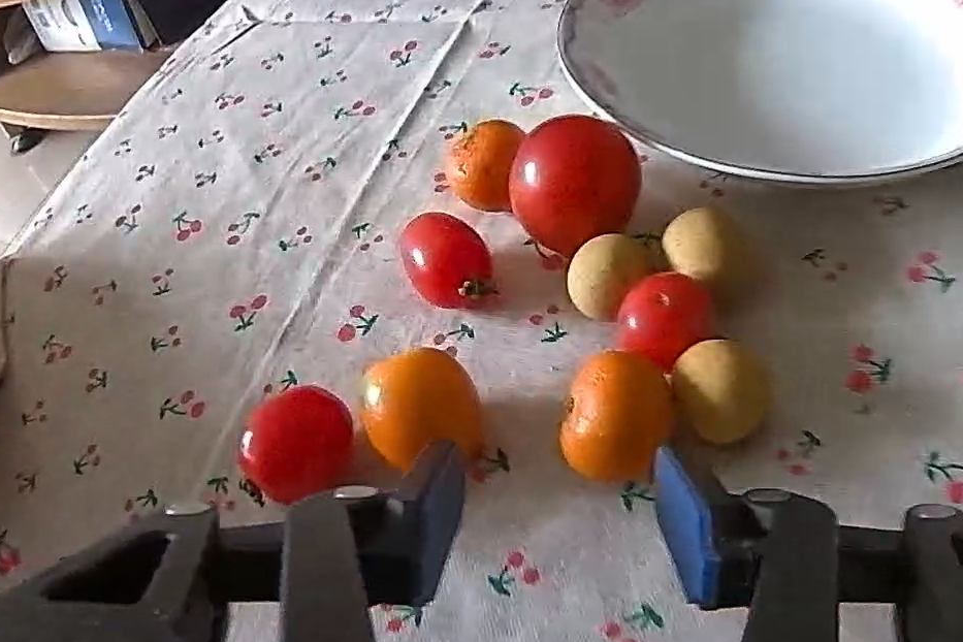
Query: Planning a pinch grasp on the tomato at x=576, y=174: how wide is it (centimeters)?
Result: 4.2 centimeters
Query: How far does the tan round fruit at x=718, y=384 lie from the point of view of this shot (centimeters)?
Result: About 18.7 centimeters.
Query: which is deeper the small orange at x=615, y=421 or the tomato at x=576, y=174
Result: The tomato.
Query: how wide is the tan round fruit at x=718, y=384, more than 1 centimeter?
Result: Yes.
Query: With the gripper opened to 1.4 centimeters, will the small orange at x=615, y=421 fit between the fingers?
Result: No.
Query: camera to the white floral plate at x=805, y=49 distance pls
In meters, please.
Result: Close to 0.294 meters.
